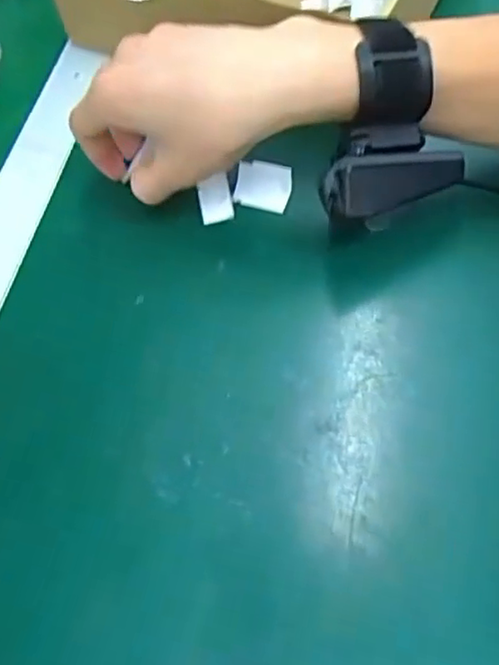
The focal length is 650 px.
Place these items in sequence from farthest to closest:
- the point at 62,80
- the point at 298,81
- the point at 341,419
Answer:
the point at 62,80
the point at 341,419
the point at 298,81

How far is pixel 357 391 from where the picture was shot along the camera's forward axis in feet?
1.027

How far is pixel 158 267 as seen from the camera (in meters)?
0.359

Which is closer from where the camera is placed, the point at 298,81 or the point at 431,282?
the point at 298,81

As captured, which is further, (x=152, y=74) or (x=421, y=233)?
(x=421, y=233)

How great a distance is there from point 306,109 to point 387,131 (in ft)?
0.149

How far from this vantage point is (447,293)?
0.339 m

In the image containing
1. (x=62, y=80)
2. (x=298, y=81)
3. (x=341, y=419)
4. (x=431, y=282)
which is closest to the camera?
(x=298, y=81)

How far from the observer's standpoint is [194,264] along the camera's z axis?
356 mm

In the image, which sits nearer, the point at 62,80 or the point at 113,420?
the point at 113,420

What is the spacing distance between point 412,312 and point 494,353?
0.044 metres

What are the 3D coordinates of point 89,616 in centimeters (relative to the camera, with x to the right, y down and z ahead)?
(-6.7, 11.7, 29.1)

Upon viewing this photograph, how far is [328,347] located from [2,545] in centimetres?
17.4

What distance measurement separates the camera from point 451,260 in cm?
34.5

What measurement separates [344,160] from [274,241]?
0.238 feet

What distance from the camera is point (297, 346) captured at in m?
0.329

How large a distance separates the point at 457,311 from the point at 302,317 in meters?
0.080

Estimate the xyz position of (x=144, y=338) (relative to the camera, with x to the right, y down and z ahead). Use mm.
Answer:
(-55, 2, 343)

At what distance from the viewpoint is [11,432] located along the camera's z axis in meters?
0.327

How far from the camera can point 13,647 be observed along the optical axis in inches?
11.17

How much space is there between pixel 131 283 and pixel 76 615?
0.519 feet

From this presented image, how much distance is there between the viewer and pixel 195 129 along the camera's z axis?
298 millimetres

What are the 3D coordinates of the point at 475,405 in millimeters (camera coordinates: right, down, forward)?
(105, 32, 306)
